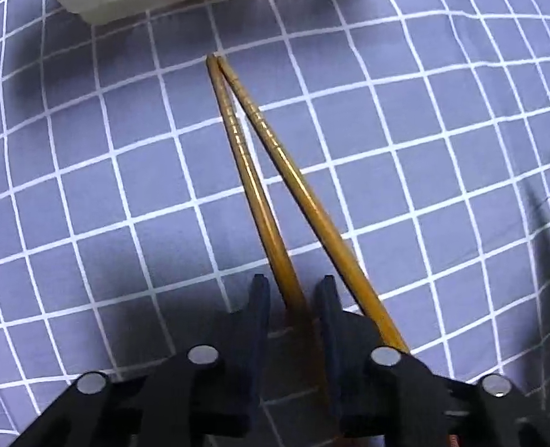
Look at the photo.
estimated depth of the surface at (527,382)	13.5 centimetres
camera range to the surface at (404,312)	13.2 centimetres
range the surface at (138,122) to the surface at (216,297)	7.2 centimetres
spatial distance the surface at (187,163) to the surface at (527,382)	18.7 centimetres
